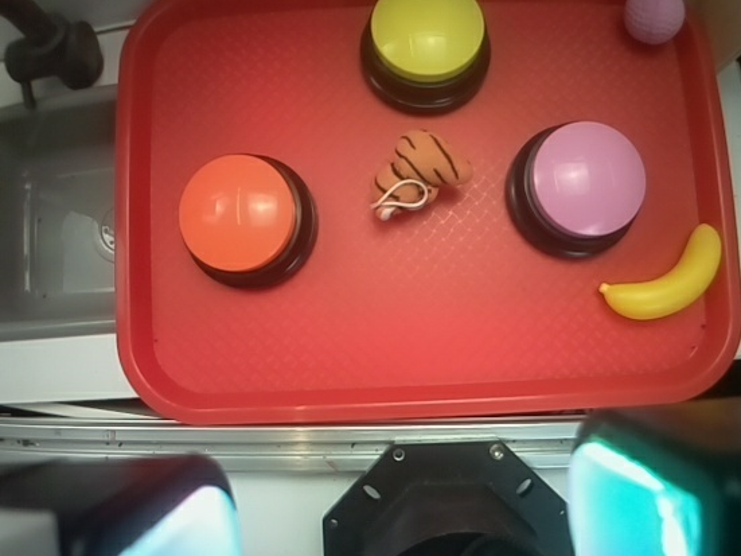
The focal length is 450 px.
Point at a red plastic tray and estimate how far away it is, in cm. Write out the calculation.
Location: (404, 358)
Edge pixels: (117, 209), (732, 209)
Apparent size = 732 - 117 = 615 px
True size: about 41.1 cm
Depth = focal length * true size / apparent size = 450 * 41.1 / 615 = 30.1 cm
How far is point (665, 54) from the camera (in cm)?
30.7
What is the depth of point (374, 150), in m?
0.30
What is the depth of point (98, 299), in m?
0.29
